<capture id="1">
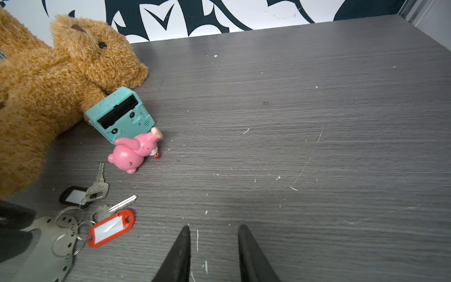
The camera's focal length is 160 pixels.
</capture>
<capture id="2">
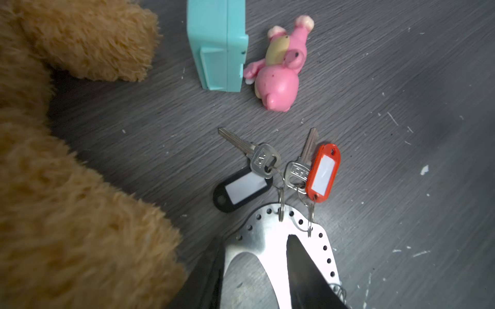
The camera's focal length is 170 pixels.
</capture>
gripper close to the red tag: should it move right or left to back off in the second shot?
left

